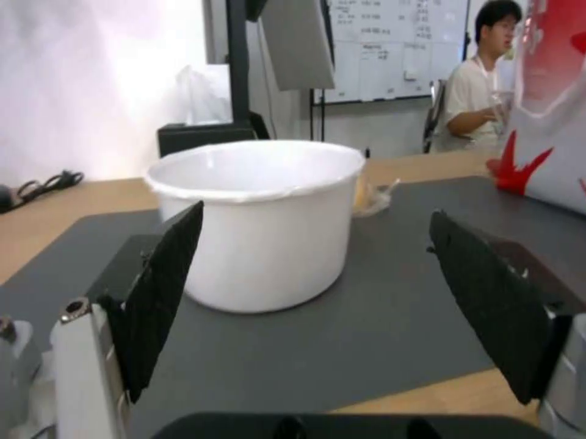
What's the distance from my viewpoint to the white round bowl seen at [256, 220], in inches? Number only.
9.6
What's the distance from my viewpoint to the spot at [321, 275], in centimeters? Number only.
29.2
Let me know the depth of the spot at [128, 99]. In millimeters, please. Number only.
705
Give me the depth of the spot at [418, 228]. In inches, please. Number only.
16.8
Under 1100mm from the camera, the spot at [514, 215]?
Yes
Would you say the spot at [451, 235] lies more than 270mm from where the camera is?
No
